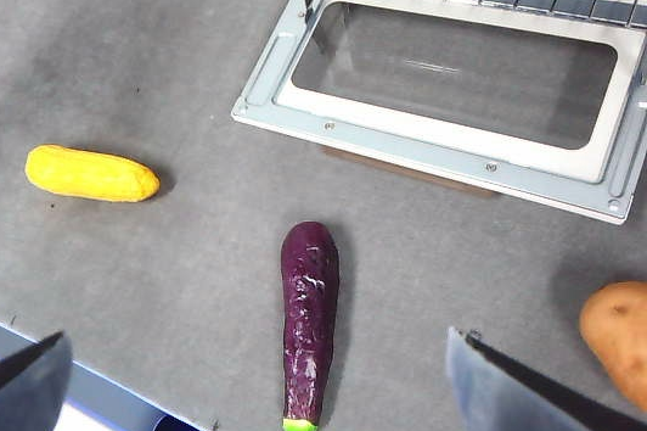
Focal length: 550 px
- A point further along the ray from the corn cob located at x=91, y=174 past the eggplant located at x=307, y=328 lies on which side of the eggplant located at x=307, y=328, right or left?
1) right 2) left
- 1
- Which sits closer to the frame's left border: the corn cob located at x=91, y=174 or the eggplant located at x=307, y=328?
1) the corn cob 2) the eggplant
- 1
